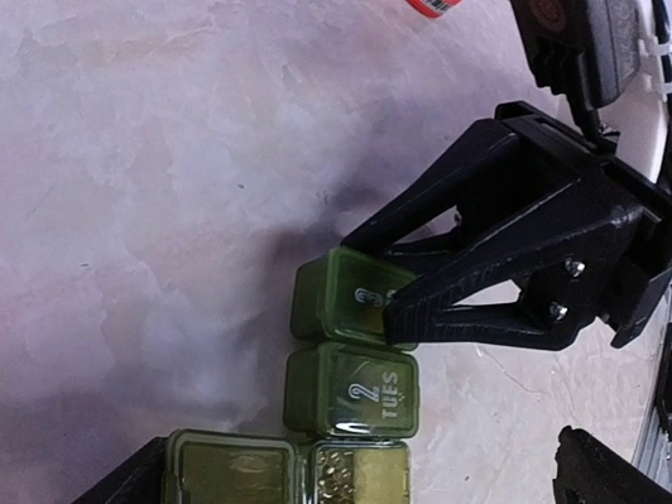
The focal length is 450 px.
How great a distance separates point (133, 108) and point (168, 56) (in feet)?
0.096

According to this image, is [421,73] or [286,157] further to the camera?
[421,73]

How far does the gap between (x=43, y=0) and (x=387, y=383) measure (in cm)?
18.1

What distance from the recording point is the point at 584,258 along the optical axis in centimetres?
12.1

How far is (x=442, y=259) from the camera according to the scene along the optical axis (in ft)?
0.566

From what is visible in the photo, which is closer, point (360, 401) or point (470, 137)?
point (360, 401)

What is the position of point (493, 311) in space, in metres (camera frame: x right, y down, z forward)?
(0.054, 0.021, 0.146)

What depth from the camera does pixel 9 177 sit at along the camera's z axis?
10.4 cm

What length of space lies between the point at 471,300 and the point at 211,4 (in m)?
0.188

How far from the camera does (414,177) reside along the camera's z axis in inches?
8.60

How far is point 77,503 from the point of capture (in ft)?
0.210

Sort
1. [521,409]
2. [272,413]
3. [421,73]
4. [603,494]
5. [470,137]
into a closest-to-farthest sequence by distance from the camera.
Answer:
[603,494]
[272,413]
[470,137]
[521,409]
[421,73]

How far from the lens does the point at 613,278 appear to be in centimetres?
13.4

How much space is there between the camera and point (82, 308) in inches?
4.29

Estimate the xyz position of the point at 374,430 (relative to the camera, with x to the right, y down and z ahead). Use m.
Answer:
(0.011, 0.053, 0.126)

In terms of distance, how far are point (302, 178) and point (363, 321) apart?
66 mm

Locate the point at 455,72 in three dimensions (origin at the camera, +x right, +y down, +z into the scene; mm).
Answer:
(83, -126, 290)

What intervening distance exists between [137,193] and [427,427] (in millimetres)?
141

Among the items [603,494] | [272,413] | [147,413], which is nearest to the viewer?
[603,494]

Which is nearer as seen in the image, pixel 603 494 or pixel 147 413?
pixel 603 494

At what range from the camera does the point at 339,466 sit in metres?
0.115

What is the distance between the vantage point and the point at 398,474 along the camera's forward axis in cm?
12.6

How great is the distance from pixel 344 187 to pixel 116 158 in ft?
0.305
